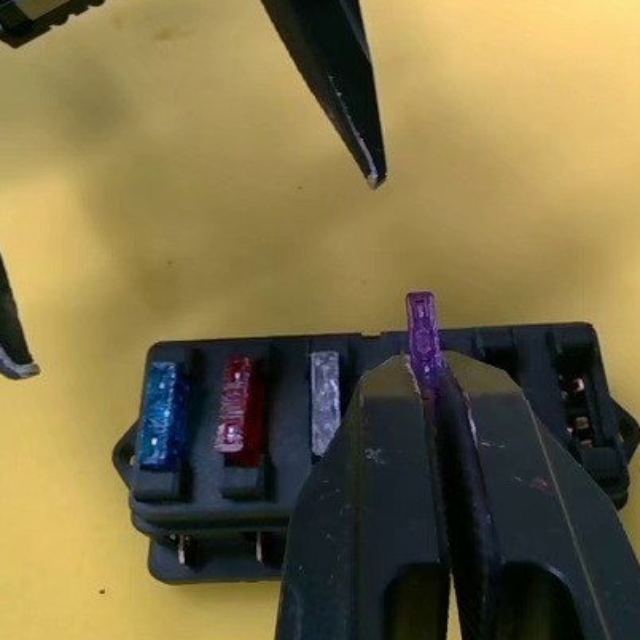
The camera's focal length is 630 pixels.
* **the blue fuse at pixel 163,433 tip-to-tip length:** 0.021 meters.
* **length (the red fuse at pixel 239,419):** 0.020 meters.
* **line length the blue fuse at pixel 163,433 to the red fuse at pixel 239,419:** 0.014 meters.
